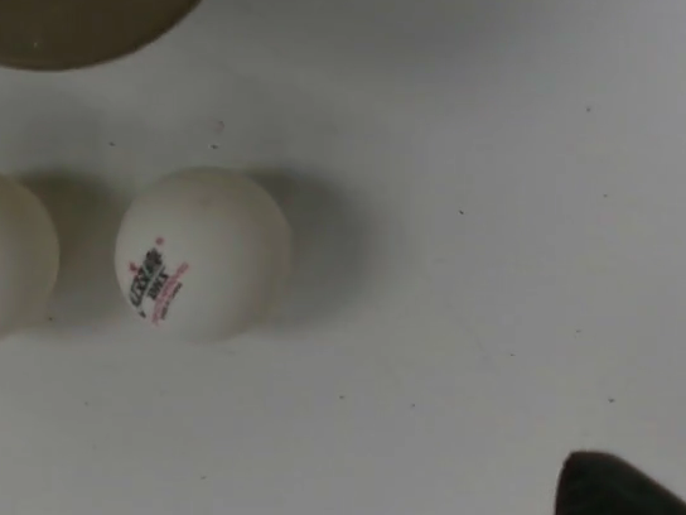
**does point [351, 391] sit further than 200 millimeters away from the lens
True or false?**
True.

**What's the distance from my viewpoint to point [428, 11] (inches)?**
11.1 inches or so.

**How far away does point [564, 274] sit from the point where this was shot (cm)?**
That's 28.9 centimeters.

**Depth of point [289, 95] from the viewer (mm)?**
That's 281 millimeters.

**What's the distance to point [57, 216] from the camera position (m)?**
It's 0.278 meters away.

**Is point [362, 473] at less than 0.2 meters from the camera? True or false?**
False.

